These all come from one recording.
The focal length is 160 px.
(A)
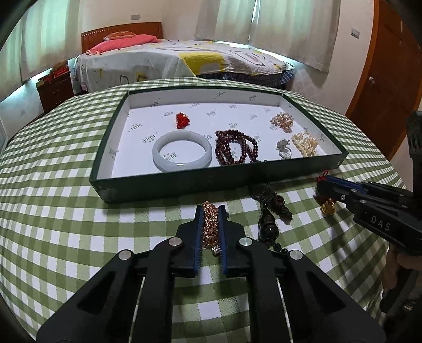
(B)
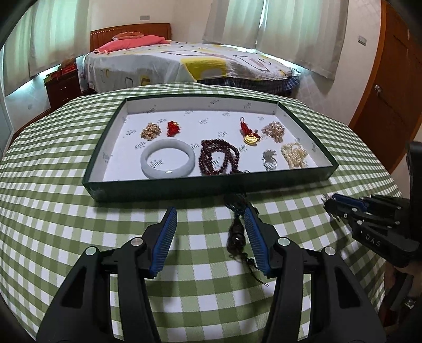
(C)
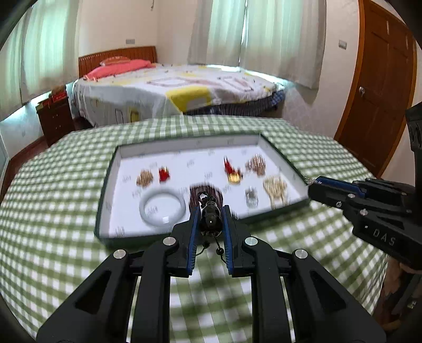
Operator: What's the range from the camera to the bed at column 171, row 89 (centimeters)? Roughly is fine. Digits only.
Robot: 55
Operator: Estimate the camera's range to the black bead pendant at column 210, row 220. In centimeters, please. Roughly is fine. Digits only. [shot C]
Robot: 11
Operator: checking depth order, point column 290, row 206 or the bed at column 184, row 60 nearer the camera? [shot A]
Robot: point column 290, row 206
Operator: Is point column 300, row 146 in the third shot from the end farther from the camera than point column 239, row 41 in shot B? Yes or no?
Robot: no
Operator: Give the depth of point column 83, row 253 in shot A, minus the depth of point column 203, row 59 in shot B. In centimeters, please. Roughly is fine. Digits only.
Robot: -41
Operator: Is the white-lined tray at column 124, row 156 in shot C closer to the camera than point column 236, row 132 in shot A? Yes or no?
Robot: no
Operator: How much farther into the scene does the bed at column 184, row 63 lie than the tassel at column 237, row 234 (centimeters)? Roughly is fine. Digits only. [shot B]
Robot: 31
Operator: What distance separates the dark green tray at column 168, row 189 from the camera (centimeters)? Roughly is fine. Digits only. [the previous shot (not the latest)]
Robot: 15
